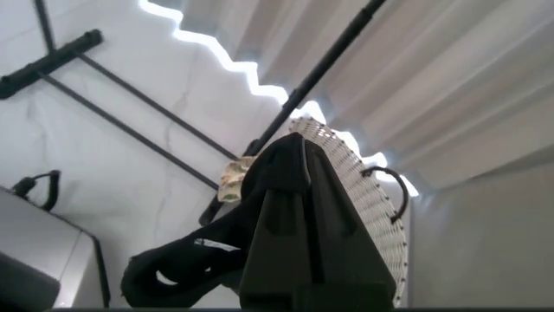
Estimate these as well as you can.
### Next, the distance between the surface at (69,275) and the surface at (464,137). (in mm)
They're about 1389mm apart.

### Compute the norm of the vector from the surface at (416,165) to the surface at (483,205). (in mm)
They're about 328mm apart.

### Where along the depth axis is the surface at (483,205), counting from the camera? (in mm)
The camera is 1164mm from the surface at (483,205).

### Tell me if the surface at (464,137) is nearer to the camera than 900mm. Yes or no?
No.

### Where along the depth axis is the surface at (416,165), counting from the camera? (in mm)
About 1388mm.

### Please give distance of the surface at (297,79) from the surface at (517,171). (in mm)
It comes to 996mm.

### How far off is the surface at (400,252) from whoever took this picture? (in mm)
663mm or so.

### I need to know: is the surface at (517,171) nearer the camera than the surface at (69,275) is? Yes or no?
No.

